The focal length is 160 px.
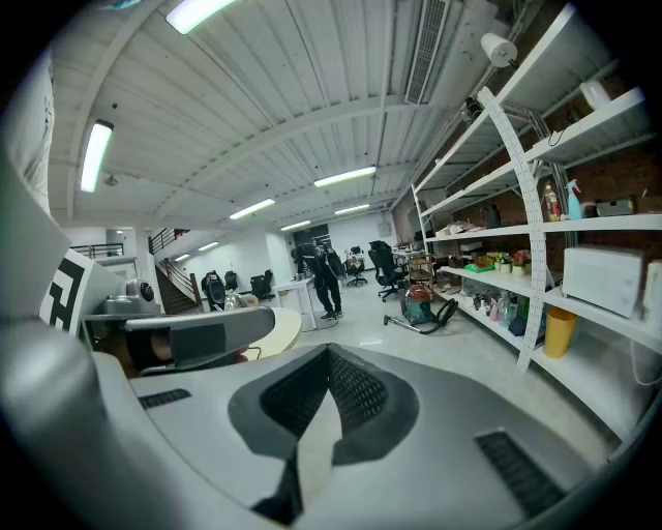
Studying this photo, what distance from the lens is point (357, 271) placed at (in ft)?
15.96

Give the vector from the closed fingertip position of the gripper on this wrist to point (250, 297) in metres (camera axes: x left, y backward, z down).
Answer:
(0.455, -0.765, 0.125)

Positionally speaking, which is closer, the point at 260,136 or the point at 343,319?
the point at 260,136

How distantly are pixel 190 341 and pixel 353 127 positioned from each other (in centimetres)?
292.7

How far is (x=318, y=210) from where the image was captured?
5392 millimetres

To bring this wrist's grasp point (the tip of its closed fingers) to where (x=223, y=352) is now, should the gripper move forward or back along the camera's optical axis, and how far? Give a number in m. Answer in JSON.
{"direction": "back", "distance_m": 0.019}

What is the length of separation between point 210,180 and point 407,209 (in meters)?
5.34

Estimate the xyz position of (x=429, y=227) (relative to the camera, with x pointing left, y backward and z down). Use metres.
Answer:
(-1.808, -2.490, -0.724)

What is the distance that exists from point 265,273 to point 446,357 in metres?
5.25

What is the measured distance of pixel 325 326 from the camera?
240.1 cm

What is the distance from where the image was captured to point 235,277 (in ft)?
17.30

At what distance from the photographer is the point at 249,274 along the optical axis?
526.8 centimetres

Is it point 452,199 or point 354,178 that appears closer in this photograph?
point 452,199

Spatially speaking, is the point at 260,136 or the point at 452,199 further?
the point at 260,136

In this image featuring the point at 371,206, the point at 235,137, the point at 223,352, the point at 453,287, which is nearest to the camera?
the point at 223,352

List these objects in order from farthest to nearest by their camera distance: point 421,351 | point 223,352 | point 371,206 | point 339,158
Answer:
point 371,206 → point 339,158 → point 421,351 → point 223,352

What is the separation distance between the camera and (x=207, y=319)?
3.32 inches

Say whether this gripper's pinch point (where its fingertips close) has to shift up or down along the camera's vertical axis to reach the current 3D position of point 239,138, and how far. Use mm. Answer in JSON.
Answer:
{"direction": "up", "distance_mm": 1839}

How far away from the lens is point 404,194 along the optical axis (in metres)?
4.42

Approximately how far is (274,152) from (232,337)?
2.97m

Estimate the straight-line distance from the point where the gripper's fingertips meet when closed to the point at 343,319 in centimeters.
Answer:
258.2

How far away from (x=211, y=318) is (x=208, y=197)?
3.96 metres

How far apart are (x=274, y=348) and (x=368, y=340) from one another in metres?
1.53

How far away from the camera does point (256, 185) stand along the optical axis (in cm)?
303.9

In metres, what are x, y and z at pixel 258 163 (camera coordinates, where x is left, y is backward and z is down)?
(1.234, -2.322, -1.830)

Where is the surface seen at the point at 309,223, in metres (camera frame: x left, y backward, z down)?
(0.691, -5.603, -1.628)

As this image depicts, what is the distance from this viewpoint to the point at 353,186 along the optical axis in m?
4.29
